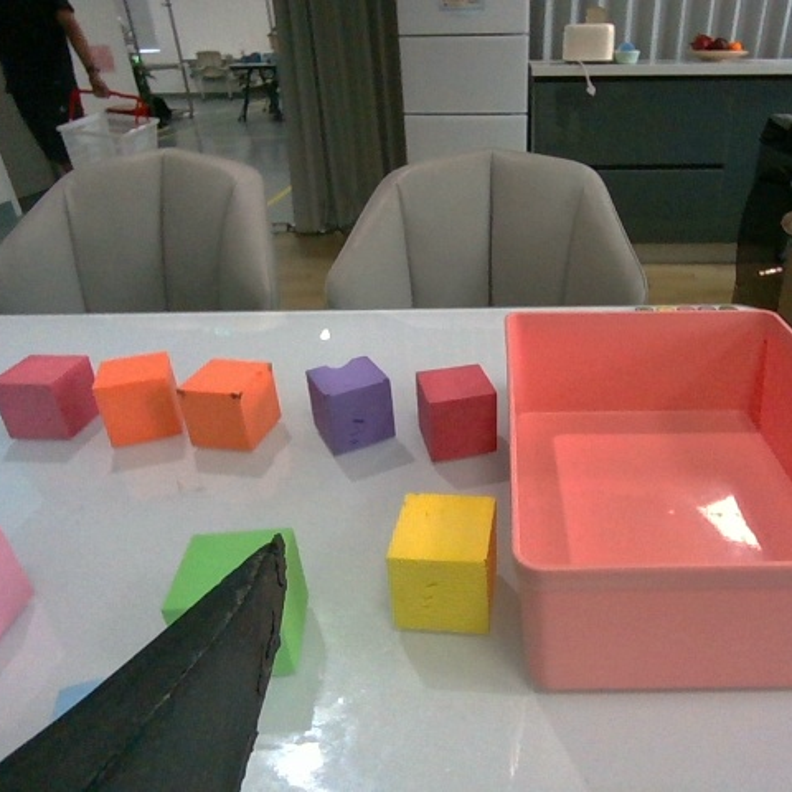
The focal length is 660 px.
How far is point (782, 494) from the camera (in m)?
0.53
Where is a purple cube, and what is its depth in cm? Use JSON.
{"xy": [350, 395], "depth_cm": 56.6}
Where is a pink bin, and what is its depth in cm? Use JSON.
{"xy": [698, 461], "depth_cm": 57.0}
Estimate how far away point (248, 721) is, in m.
0.09
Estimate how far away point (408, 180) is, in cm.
105.4
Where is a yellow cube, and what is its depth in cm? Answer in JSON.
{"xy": [441, 548], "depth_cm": 39.1}
